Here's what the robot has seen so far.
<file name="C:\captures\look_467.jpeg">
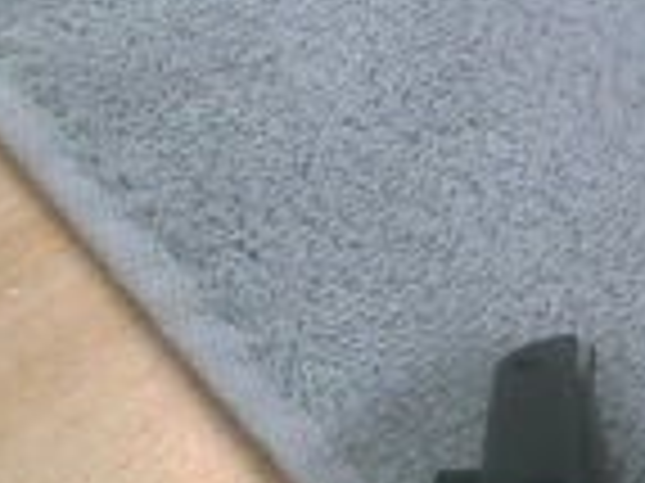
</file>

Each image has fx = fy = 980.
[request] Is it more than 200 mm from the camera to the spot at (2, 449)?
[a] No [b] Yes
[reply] a
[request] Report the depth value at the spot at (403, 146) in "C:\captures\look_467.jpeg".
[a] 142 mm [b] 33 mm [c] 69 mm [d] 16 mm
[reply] a
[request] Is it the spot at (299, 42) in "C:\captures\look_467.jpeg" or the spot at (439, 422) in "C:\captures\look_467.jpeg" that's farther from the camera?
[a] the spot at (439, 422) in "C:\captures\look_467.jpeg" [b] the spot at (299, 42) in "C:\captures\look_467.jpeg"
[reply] b
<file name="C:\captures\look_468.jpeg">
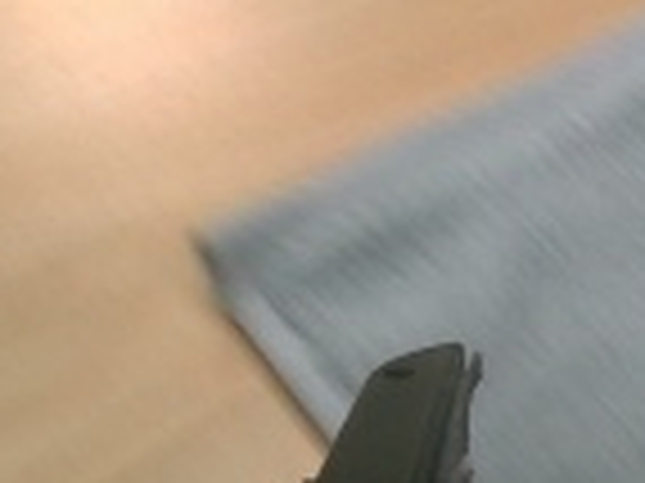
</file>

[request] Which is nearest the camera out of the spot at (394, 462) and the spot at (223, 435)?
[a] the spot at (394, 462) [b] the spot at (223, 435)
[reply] a
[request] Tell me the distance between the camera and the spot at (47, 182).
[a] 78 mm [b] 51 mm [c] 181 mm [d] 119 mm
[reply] c
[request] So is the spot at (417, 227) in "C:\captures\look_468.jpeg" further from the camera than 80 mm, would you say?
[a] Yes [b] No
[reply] a
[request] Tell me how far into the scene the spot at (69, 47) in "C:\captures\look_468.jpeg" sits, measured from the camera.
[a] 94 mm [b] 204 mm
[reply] b
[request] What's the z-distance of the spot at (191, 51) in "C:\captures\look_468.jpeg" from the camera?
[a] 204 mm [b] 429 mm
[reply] a
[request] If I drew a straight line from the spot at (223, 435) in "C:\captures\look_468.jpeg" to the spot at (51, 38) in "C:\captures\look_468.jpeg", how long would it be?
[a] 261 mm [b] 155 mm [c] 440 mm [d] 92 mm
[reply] d
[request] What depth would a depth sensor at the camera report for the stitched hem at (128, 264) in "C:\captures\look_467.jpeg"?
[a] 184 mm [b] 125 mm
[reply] b
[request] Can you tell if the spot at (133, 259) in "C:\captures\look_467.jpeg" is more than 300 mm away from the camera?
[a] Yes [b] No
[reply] b
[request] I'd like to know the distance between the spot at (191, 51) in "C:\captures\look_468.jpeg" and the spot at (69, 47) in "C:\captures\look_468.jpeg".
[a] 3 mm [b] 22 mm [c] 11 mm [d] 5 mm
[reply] b
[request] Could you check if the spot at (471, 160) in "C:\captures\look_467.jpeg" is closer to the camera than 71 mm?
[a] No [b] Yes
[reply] a
